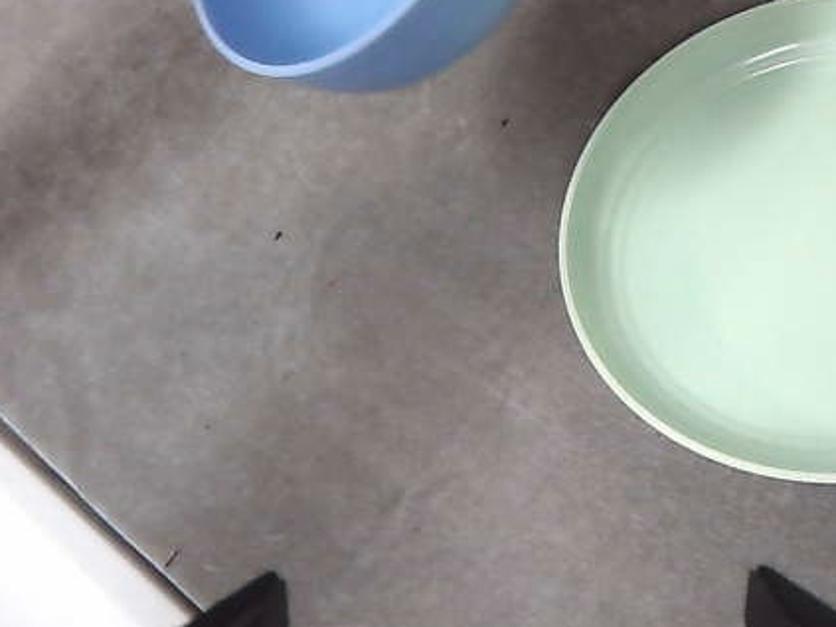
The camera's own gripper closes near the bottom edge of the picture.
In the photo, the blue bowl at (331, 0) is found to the left of the gripper.
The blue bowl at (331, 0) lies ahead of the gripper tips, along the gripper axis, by 0.27m.
